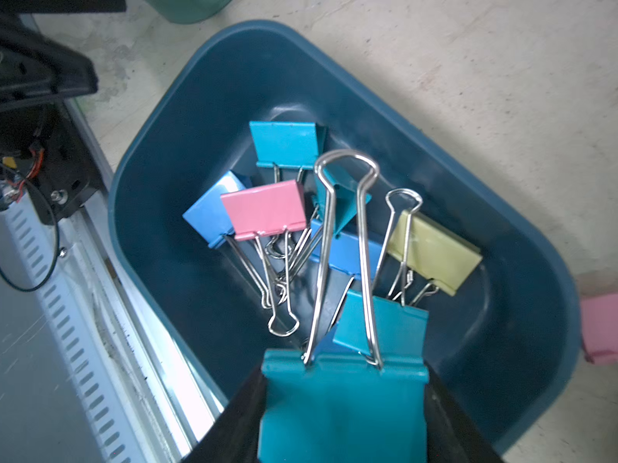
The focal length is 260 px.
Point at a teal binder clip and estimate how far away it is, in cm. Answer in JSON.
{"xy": [290, 143], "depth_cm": 18.9}
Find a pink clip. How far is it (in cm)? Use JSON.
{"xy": [264, 209], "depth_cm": 17.5}
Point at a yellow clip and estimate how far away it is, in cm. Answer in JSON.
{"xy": [444, 257], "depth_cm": 15.9}
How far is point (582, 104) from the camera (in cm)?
16.7
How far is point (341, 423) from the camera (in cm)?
7.6
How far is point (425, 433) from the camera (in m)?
0.08
